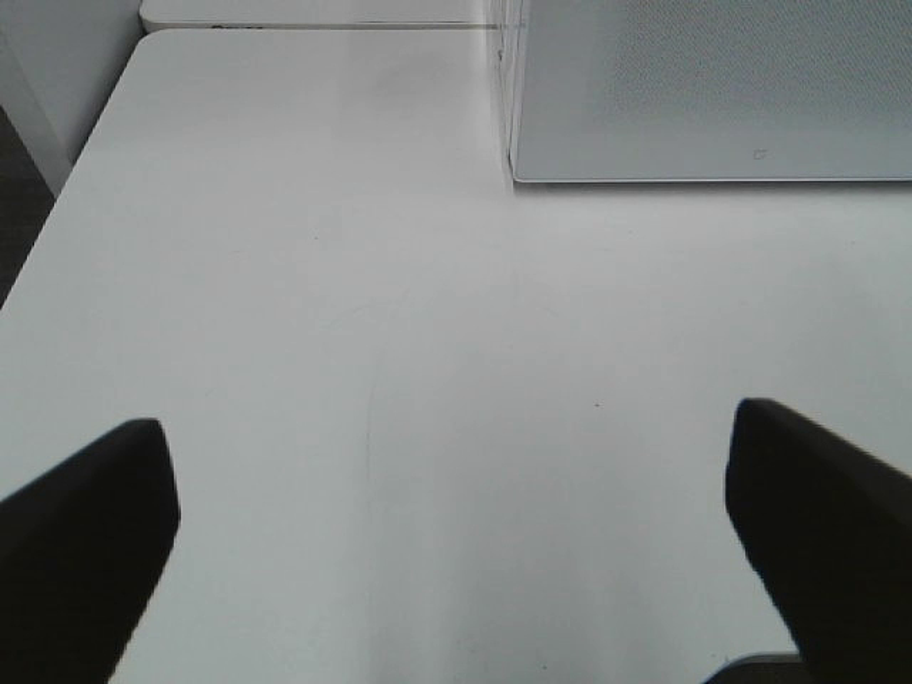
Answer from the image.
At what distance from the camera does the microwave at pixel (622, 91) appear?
474 millimetres
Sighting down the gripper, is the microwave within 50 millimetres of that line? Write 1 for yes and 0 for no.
0
